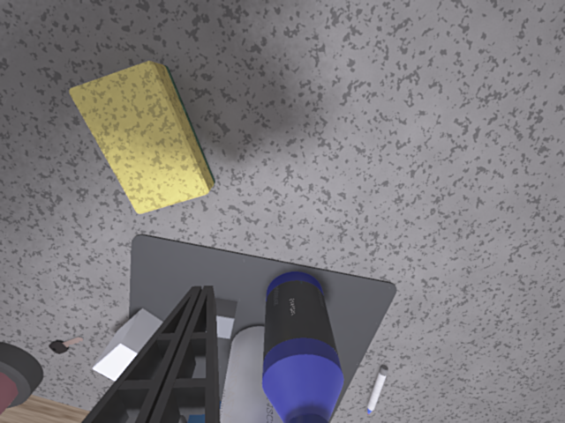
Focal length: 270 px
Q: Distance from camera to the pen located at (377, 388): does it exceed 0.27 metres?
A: Yes
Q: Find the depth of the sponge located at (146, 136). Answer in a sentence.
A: The estimated depth of the sponge located at (146, 136) from the camera is 0.197 metres.
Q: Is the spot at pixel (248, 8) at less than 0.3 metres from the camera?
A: Yes
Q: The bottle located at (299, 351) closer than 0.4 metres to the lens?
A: Yes
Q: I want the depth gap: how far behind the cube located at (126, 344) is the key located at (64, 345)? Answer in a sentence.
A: Relative to the cube located at (126, 344), the key located at (64, 345) is further back by 0.058 metres.
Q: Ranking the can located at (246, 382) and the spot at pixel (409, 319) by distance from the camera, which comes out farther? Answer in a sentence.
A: As for the can located at (246, 382) and the spot at pixel (409, 319), the farther away is the spot at pixel (409, 319).
